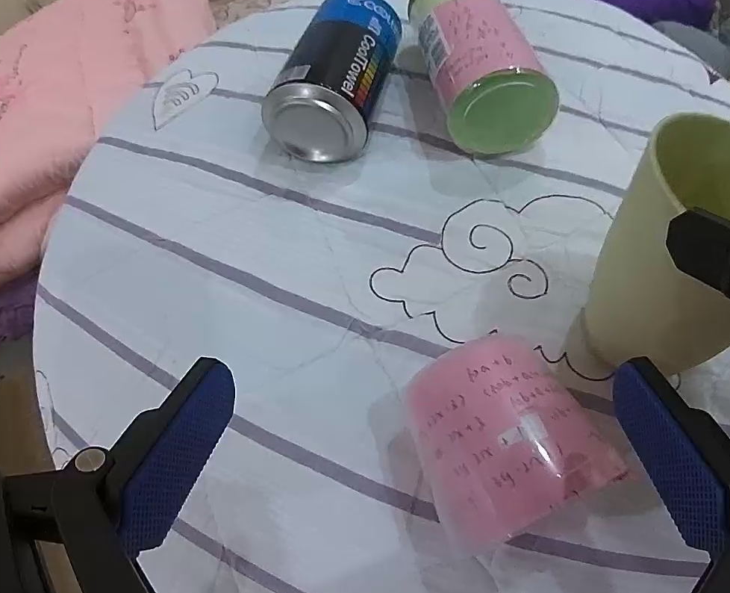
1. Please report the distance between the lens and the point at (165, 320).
23.2 cm
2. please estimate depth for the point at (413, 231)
23.7 cm
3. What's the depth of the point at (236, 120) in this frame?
29.5 cm
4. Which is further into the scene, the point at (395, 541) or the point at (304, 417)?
the point at (304, 417)
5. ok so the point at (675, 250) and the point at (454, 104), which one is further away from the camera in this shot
the point at (454, 104)
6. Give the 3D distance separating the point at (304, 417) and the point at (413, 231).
10.9 cm
